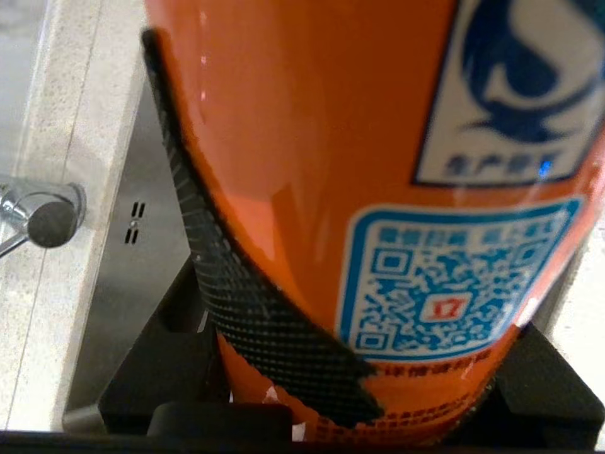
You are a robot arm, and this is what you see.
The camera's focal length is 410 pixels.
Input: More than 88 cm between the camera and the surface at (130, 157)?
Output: no
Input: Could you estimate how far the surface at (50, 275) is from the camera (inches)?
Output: About 18.9 in.
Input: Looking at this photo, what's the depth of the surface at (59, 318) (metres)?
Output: About 0.460 m from the camera.
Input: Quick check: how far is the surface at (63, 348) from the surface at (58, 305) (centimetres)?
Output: Looks like 5.0 cm.
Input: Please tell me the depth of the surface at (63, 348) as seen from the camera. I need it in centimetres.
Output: It's roughly 45.1 cm from the lens.
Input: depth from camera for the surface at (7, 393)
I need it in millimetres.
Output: The surface at (7, 393) sits about 488 mm away.
